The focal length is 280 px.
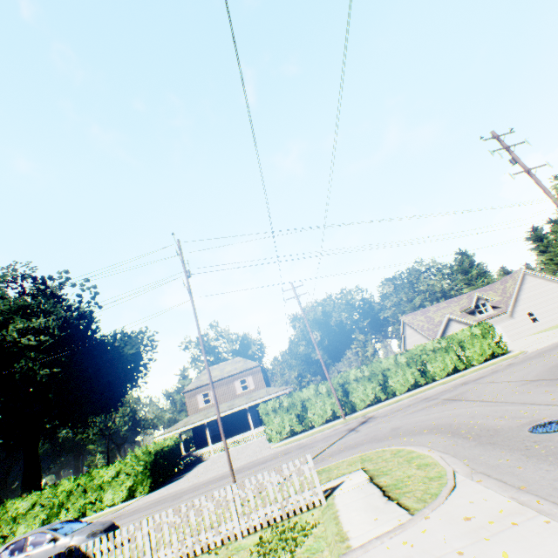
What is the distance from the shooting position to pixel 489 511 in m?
5.00

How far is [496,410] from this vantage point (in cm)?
1052

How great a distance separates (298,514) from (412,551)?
4178 mm

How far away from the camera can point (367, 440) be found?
1309 cm

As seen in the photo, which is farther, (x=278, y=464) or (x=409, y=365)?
(x=409, y=365)

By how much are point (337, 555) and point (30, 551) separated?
40.9 ft

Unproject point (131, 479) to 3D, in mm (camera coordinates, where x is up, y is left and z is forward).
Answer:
(-15633, 11496, 21703)

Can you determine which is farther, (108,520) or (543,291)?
(543,291)

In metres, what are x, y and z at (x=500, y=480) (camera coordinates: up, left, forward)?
(-4.25, -4.65, 5.87)

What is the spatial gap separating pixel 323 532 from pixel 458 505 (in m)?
3.04

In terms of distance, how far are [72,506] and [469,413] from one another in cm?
2772

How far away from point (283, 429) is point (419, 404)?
11.0 m

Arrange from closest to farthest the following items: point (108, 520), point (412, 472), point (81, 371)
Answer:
point (412, 472) → point (108, 520) → point (81, 371)

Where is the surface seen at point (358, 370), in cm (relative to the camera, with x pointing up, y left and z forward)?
(-793, -688, 2406)

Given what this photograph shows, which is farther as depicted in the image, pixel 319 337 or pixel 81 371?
pixel 319 337

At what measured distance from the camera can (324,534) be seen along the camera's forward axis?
641 cm

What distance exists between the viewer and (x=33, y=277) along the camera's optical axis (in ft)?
152

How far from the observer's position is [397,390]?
23.5m

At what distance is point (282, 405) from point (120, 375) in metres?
39.6

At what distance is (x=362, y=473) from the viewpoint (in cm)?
892

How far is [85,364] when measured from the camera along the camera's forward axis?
1800 inches

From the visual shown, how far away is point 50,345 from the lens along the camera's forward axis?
4097 centimetres

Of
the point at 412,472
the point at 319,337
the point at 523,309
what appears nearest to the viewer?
the point at 412,472
